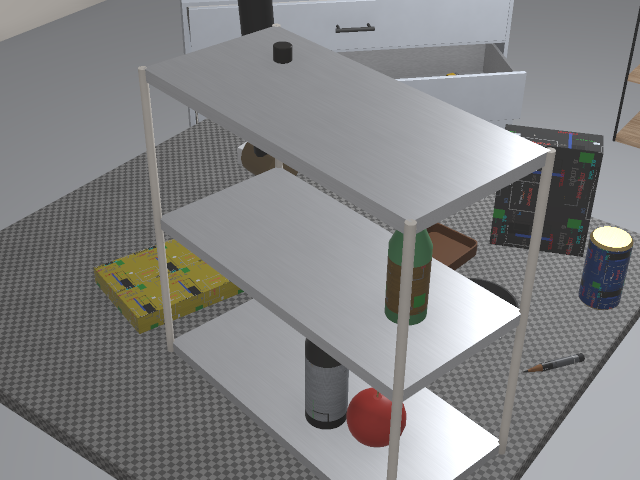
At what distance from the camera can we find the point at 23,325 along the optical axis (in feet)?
4.898

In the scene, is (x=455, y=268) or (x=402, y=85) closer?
(x=402, y=85)

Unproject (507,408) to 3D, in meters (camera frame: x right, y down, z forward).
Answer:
(0.240, 0.216, 1.233)

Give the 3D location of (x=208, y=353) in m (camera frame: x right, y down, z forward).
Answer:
(-0.164, 0.167, 1.417)

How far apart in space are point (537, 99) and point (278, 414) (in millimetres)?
2565

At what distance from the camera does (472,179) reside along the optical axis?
975mm

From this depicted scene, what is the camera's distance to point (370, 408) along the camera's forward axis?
4.030ft

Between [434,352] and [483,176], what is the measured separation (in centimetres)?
22.4

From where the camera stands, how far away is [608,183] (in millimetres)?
3101

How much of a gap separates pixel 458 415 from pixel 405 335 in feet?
1.243

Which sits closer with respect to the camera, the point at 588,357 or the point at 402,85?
the point at 402,85

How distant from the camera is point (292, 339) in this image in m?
1.444

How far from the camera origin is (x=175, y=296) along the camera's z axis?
59.22 inches

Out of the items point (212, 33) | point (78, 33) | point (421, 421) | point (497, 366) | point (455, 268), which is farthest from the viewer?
point (78, 33)

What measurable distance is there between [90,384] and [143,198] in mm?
506

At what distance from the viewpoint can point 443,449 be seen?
1.264 meters

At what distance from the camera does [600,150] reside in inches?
60.91
